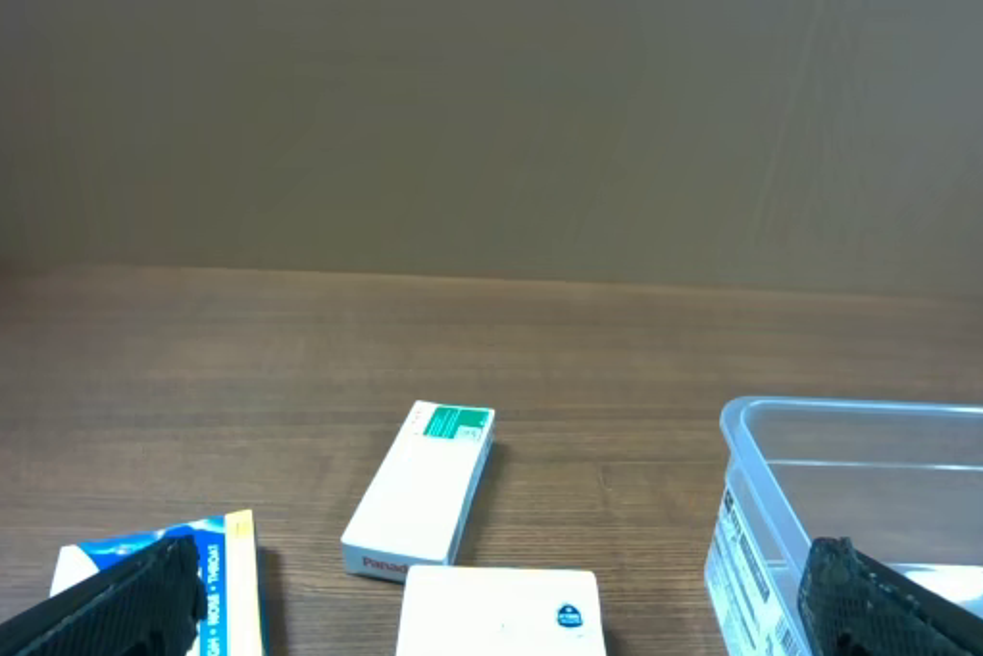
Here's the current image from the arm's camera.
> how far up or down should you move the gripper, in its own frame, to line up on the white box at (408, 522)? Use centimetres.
13.5 cm down
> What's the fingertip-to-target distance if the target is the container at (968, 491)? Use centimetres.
30.3 cm
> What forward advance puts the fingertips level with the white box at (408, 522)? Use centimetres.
16.2 cm
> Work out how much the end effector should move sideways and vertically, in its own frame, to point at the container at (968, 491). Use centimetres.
22.3 cm right, then 12.0 cm down
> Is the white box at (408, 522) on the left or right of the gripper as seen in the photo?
Left
